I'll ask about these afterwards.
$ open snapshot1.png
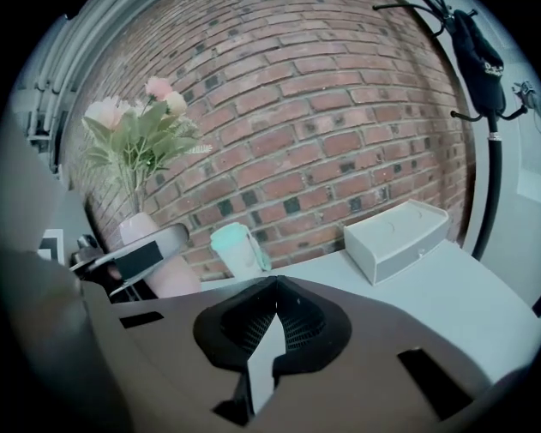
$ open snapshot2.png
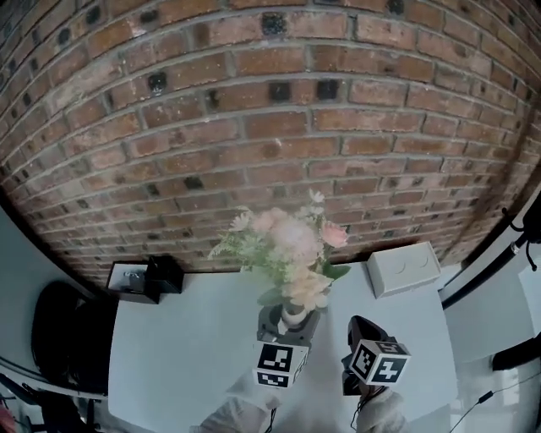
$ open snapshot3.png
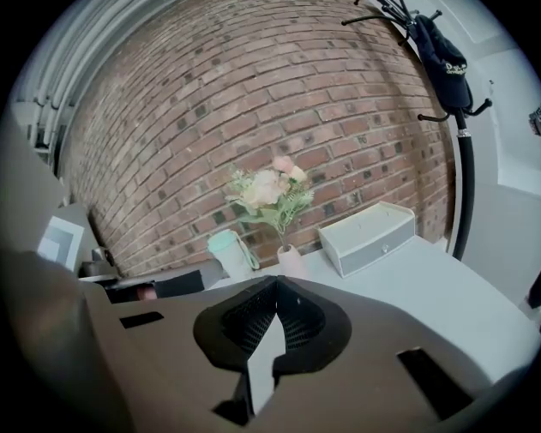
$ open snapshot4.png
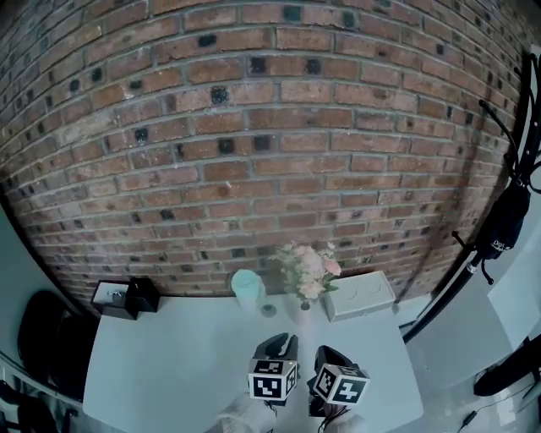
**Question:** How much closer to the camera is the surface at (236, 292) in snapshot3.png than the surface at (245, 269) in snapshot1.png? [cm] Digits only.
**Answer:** 22.0

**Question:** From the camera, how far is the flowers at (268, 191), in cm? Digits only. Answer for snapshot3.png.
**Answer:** 22.4

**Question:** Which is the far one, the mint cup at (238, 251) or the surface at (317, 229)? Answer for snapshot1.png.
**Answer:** surface at (317, 229)

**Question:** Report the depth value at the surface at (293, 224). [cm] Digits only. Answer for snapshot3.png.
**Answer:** 42.6

